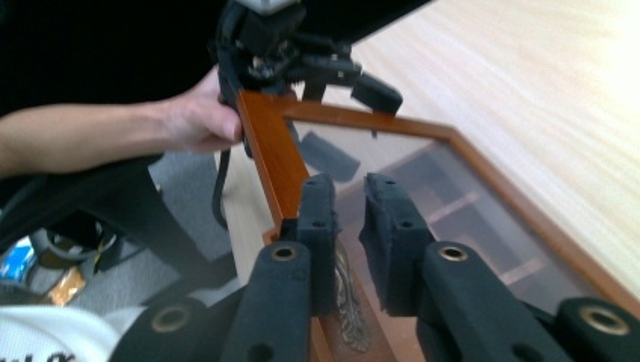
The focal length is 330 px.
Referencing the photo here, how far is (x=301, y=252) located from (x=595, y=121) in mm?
373

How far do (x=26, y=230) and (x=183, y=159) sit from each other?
4.519ft

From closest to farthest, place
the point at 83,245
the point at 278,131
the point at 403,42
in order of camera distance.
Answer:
the point at 278,131, the point at 403,42, the point at 83,245

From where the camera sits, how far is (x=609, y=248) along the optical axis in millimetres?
252

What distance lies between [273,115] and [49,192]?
1.175ft

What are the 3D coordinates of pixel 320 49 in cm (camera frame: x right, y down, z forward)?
(0.1, -10.7, 26.5)

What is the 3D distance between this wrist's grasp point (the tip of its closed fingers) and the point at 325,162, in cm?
8.5

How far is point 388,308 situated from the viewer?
0.084 metres

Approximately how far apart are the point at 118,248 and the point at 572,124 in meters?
1.675

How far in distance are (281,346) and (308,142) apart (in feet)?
0.525

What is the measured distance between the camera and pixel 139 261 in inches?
54.94

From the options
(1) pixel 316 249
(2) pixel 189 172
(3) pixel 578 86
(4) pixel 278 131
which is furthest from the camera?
(2) pixel 189 172

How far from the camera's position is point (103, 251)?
1.451m

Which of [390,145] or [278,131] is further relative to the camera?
[390,145]

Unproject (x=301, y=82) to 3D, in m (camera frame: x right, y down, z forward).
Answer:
(-0.015, -0.078, 0.261)

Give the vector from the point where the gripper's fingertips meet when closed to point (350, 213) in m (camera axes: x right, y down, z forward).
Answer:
(0.008, 0.011, 0.059)

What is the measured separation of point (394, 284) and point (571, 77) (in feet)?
1.304

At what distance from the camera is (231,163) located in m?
0.469

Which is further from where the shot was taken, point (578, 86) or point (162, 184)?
point (162, 184)

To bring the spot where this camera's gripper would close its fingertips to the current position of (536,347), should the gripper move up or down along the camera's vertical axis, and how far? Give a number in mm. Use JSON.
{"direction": "down", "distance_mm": 18}

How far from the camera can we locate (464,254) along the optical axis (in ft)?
0.234

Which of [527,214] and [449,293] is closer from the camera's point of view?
[449,293]

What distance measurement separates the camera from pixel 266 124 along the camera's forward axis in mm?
198

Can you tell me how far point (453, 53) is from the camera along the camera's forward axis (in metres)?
0.442

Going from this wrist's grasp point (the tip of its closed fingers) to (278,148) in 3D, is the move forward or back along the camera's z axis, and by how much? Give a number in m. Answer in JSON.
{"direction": "forward", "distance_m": 0.072}

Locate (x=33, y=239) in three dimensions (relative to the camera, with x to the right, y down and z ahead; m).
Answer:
(-1.271, 0.261, 1.450)

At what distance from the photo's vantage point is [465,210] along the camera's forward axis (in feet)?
0.767
